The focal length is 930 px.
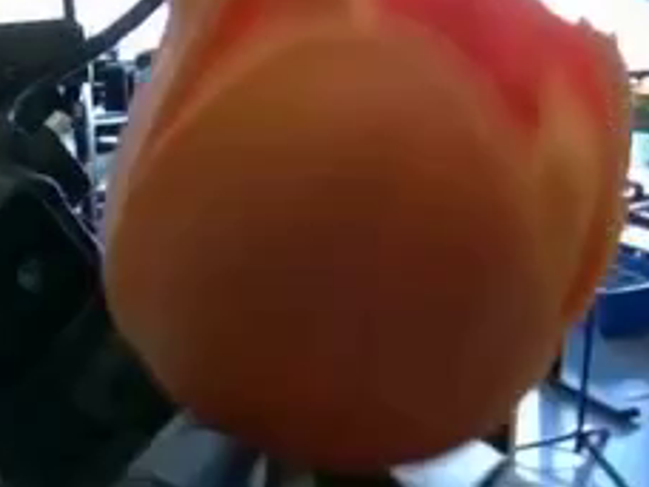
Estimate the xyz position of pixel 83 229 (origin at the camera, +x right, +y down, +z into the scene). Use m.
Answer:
(-0.055, -0.003, 0.206)

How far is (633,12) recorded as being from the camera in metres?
4.889

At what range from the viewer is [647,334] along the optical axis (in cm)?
387.9

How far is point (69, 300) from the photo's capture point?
0.672 ft

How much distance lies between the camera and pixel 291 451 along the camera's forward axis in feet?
0.256

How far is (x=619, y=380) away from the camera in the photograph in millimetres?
3464

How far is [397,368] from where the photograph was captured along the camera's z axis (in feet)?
0.241

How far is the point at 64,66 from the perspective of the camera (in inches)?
10.15

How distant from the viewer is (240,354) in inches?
2.92

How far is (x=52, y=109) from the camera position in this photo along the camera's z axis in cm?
25.4

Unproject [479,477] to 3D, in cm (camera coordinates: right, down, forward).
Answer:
(1.2, 1.8, 7.5)
